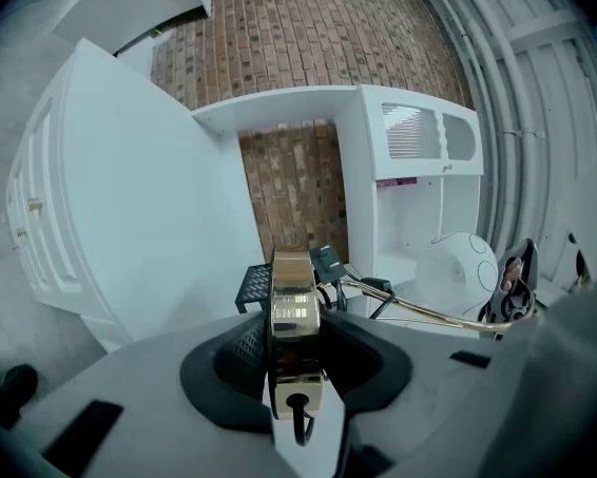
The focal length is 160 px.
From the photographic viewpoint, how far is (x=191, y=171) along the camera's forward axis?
36.5 centimetres

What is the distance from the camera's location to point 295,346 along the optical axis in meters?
0.091

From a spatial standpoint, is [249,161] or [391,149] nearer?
[391,149]

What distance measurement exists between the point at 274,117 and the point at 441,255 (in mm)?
995

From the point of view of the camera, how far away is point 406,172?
440 millimetres

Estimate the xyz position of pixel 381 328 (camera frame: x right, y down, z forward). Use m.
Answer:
(0.045, 0.049, 0.076)

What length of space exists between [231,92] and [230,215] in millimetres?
608

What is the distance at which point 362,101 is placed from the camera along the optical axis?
0.371 meters

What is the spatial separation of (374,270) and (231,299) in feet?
1.759

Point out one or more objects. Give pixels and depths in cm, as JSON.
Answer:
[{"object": "table lamp", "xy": [295, 310], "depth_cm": 9.5}]

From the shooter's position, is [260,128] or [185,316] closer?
[185,316]

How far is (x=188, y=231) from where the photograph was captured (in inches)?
13.41

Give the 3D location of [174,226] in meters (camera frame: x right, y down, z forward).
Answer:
(-0.268, -0.025, 0.290)

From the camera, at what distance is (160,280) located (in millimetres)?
232

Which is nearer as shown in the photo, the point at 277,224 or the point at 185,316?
the point at 185,316

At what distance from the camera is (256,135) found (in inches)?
25.26

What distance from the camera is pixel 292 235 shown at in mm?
825

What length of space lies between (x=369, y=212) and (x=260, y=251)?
513 mm
